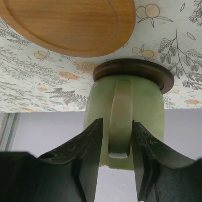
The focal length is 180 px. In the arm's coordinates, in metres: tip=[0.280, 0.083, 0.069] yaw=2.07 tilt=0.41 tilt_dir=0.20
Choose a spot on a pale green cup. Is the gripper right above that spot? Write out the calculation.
Pale green cup: at (152, 111)
Going straight down, the gripper lands at: (123, 83)
Offset right in the image ≈ 0.029 m
Offset up in the image ≈ -0.014 m
Image right, in the arm's axes = (cos(yaw), sin(yaw)) = (cos(2.07), sin(2.07)) = (-0.479, 0.878)
Image up, in the arm's axes = (-sin(yaw), cos(yaw)) = (-0.878, -0.479)
Move = offset right × image right + offset up × image up = 0.029 × (-0.479, 0.878) + (-0.014) × (-0.878, -0.479) = (-0.002, 0.032) m
New position = tip + move = (0.280, 0.083) + (-0.002, 0.032) = (0.278, 0.115) m
Length of the move = √((-0.002)² + 0.032²) = 0.032 m
Lined up (within 0.02 m)? 0.032 ≥ 0.02, so no
